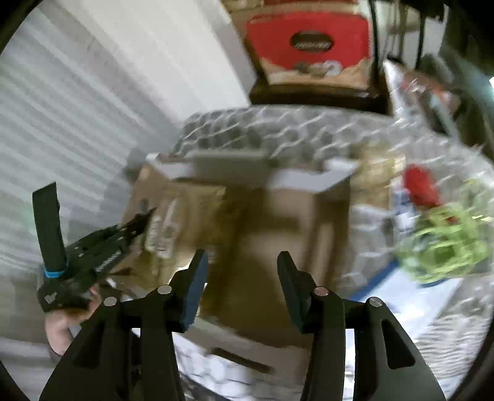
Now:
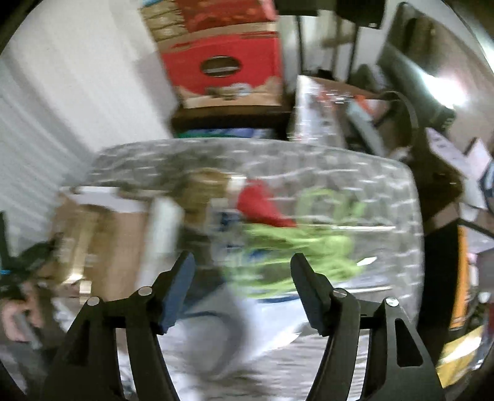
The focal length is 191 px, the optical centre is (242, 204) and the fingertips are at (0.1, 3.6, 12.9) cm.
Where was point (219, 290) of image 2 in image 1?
[390, 276]
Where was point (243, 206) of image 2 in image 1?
[410, 189]
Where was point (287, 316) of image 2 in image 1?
[434, 300]
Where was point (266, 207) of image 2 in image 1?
[429, 192]
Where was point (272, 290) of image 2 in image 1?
[439, 273]
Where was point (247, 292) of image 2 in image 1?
[415, 276]
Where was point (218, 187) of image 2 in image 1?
[387, 165]
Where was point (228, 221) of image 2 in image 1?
[405, 203]
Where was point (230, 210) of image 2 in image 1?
[402, 192]
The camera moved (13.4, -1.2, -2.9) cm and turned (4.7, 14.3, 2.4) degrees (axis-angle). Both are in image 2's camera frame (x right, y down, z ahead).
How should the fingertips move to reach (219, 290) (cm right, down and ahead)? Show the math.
In image 1: (390, 276)
Lens distortion: too large to triangulate
Depth by eye ≈ 18.9 cm
Right of the camera ≈ -2.4 cm
Down from the camera ≈ 9.2 cm
Offset = (right, down, depth) - fingertips = (-2.4, 9.2, 18.9) - (0.1, 3.6, 12.9) = (-2.5, 5.6, 6.0) cm
If I closed now, would that point be between the fingertips? no
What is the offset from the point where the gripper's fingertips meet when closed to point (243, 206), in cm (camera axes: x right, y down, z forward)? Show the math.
In image 1: (410, 189)
Lens distortion: too large to triangulate
Depth by eye ≈ 20.4 cm
Right of the camera = (x - centre x) · depth / focal length = (243 - 242) · 20.4 / 191 = 0.1 cm
Down from the camera = (y - centre y) · depth / focal length = (206 - 204) · 20.4 / 191 = 0.2 cm
Offset = (right, down, depth) - fingertips = (0.1, 0.2, 20.4) - (0.1, 3.6, 12.9) = (0.0, -3.4, 7.5) cm
If I closed now, would that point be between the fingertips? no
